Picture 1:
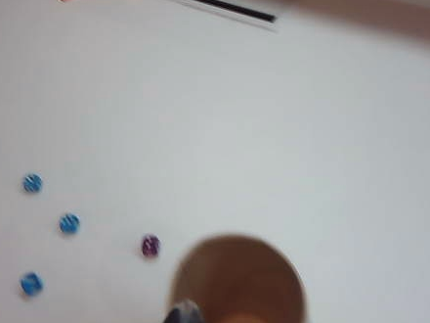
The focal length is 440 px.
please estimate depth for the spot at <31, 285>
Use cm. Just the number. 34.3
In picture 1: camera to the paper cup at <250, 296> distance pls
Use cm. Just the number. 29.7
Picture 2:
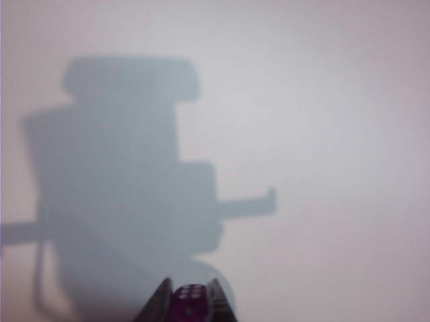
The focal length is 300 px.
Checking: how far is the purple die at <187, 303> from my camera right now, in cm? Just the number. 10.3
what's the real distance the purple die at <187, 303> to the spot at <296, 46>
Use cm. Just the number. 20.9
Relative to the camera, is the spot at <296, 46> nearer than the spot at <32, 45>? No.
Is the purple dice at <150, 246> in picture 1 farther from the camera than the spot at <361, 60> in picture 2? Yes.
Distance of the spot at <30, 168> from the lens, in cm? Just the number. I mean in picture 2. 19.0
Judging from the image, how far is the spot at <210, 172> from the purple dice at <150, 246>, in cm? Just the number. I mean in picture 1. 8.8
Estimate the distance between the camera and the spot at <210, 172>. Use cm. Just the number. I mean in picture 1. 40.5
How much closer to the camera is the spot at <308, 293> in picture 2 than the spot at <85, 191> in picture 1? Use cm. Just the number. 15.7
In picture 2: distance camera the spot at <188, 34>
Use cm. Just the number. 21.8
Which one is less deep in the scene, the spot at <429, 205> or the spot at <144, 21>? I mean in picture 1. spot at <429, 205>
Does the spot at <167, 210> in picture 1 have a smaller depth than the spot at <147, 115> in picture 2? No.
